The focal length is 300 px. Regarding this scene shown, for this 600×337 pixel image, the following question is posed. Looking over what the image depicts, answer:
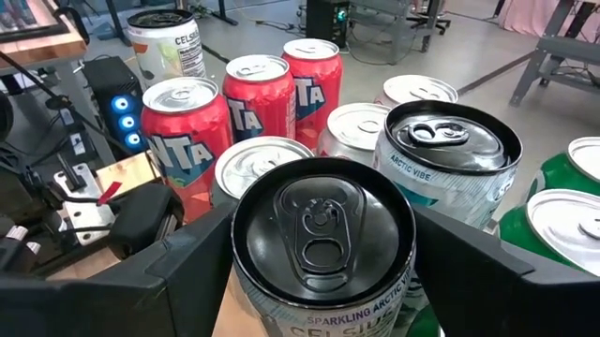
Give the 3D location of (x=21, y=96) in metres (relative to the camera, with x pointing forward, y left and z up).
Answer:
(2.037, 1.875, 0.462)

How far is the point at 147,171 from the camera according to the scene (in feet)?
1.775

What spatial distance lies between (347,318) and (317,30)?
362.8cm

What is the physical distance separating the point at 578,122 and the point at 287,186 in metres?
2.956

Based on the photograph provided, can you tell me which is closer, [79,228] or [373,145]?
[373,145]

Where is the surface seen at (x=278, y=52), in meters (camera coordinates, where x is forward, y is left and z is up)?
(3.145, 0.194, 1.165)

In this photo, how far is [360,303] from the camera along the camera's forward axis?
0.072 meters

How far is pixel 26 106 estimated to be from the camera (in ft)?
6.385

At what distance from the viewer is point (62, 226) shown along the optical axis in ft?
1.313

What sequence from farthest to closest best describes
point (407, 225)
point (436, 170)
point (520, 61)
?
1. point (520, 61)
2. point (436, 170)
3. point (407, 225)

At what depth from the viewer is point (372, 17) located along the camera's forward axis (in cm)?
332.8

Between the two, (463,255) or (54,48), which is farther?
(54,48)

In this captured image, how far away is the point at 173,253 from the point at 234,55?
128.54 inches

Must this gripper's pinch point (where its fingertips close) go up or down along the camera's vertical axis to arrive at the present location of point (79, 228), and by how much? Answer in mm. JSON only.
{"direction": "down", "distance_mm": 70}

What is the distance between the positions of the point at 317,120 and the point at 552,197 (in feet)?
0.681

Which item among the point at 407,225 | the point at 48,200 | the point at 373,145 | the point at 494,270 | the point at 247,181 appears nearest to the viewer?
the point at 494,270

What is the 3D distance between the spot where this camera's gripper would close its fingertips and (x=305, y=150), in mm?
69

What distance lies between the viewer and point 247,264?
0.083 meters

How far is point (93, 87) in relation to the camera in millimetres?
1546

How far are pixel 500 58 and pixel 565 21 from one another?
0.889 meters

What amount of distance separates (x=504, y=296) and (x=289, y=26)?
4.087 meters

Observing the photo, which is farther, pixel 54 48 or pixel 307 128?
pixel 54 48

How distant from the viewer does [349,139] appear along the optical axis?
182 millimetres

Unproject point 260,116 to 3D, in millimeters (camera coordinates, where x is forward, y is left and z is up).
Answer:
(257, 32, 41)

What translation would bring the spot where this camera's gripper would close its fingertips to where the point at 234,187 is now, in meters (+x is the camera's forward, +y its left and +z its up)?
(0.042, 0.042, 0.007)

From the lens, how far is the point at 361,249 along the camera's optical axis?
0.083m

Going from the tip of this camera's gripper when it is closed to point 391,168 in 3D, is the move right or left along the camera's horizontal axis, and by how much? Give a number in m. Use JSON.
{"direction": "right", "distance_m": 0.026}
